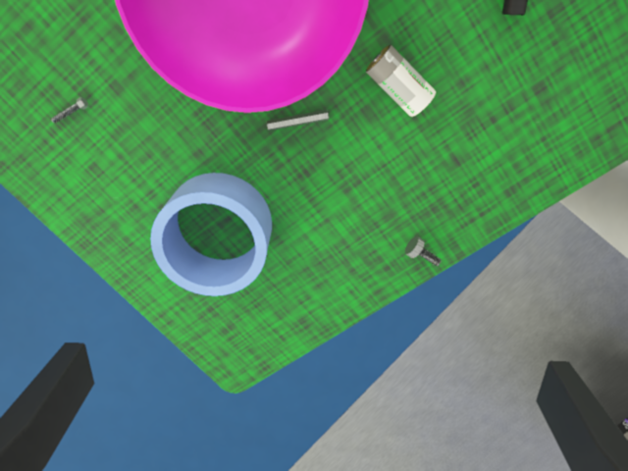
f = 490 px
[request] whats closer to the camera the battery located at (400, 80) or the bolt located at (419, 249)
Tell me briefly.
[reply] Closer: the battery
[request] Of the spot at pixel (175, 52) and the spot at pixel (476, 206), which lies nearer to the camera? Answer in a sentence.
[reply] That's the spot at pixel (175, 52).
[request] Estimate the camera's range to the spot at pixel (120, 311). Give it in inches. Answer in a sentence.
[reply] It's roughly 19 inches from the lens.
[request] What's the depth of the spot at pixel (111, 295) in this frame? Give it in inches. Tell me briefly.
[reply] About 19 inches.
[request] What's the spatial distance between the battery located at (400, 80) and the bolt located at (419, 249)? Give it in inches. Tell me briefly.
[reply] About 6 inches, straight-line.
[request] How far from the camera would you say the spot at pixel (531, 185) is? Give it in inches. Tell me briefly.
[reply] Around 17 inches.
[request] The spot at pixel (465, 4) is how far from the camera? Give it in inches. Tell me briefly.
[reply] Roughly 14 inches.
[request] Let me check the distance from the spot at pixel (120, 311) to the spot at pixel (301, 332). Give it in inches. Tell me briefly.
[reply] Close to 7 inches.
